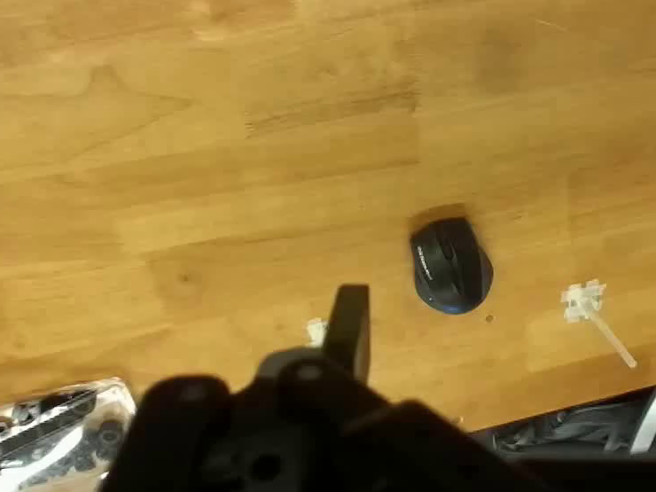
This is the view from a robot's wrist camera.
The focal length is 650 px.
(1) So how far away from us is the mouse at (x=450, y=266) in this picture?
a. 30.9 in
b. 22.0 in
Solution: b
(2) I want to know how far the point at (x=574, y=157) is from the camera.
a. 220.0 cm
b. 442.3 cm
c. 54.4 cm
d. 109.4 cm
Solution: c
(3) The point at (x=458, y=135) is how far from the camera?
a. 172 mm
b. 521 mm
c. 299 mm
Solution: b
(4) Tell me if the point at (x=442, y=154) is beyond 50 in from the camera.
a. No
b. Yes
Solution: a
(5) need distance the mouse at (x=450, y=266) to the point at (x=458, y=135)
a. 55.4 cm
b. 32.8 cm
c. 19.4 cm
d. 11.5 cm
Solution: d
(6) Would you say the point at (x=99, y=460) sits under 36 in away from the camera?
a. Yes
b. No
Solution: a
